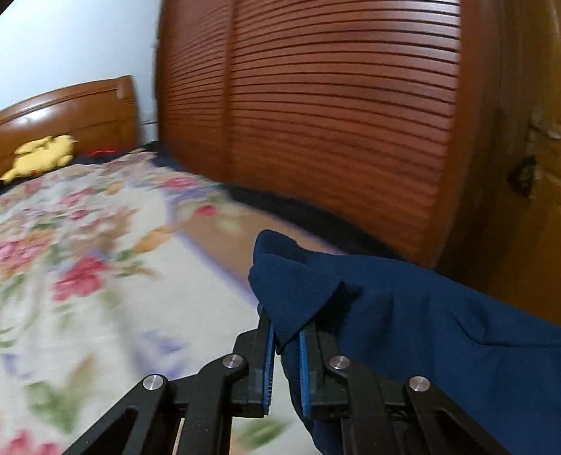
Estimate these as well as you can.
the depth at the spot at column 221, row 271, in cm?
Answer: 37.9 cm.
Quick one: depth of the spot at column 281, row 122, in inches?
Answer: 23.5 in.
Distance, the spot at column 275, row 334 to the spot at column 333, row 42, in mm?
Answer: 544 mm.
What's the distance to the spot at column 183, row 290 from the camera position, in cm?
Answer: 35.5 cm.
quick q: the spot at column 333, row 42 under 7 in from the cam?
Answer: No.
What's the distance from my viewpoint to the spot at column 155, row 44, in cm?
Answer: 103.6 cm.
